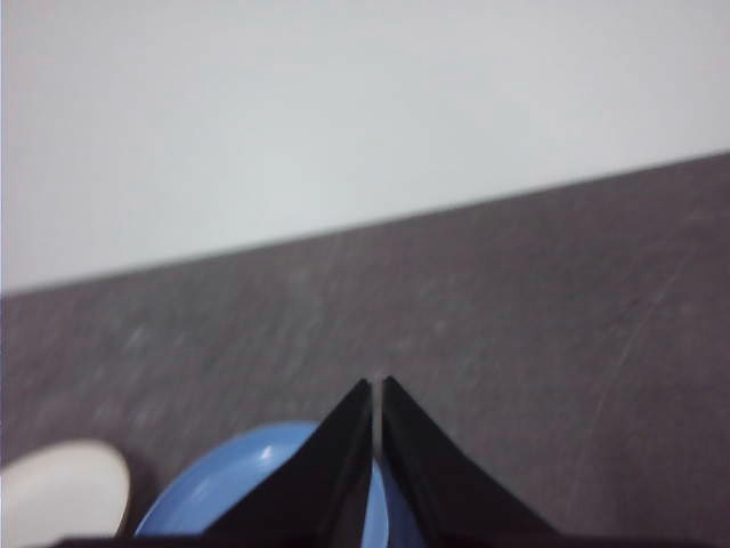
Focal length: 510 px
[request] Tell me the distance from the viewpoint to the spot at pixel (267, 115). I need it in cm.
[reply] 71.1 cm
[request] Depth estimate for the spot at pixel (478, 328), please. I need it in cm.
[reply] 52.4 cm
[request] How far does the spot at pixel (399, 207) sit from the spot at pixel (481, 170) in cm?
[reply] 13.0 cm
[request] Let me know the depth of the spot at pixel (481, 170). I need it in cm.
[reply] 73.2 cm
[request] Of the spot at pixel (49, 210) and the spot at pixel (593, 252), which is a longer way from the camera?
[reply] the spot at pixel (49, 210)
